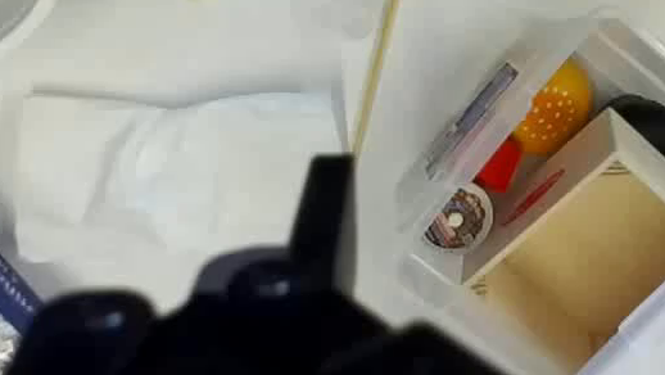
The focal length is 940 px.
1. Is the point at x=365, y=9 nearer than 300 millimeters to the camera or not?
no
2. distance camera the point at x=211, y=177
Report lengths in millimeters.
about 599 millimeters
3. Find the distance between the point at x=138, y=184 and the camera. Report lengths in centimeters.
about 58.8 centimeters
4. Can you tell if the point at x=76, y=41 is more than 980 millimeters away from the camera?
no
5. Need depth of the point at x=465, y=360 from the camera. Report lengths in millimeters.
about 95 millimeters
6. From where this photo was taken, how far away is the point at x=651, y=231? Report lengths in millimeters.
about 629 millimeters
